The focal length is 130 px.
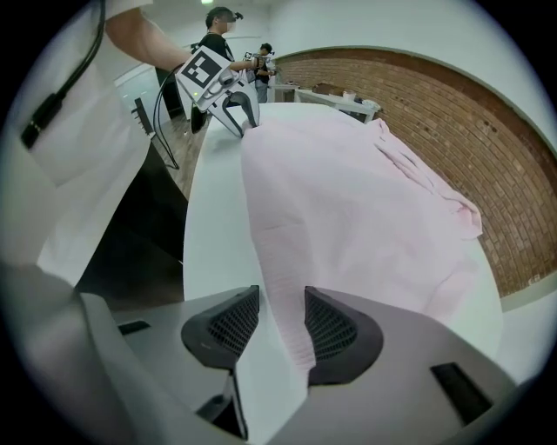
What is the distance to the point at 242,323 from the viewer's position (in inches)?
3.05

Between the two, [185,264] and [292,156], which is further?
[292,156]

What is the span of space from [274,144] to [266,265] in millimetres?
208

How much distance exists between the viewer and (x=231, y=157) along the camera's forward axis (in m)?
0.210

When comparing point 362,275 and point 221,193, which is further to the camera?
point 221,193

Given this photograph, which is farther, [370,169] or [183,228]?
[183,228]

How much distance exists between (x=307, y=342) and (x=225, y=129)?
450 millimetres

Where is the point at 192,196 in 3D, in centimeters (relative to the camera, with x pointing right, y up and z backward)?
(-12.2, 3.8, -15.9)

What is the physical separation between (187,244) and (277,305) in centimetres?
11.0

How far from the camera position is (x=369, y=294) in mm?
113

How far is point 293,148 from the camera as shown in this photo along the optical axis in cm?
21.2

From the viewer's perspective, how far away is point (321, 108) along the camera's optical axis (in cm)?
49.8

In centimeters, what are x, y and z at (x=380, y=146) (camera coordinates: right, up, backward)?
(25.3, 19.9, -25.9)

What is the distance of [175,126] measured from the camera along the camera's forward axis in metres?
2.710

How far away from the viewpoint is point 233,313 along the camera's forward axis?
69 mm

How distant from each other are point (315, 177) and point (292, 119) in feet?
1.009

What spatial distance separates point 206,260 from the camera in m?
0.115

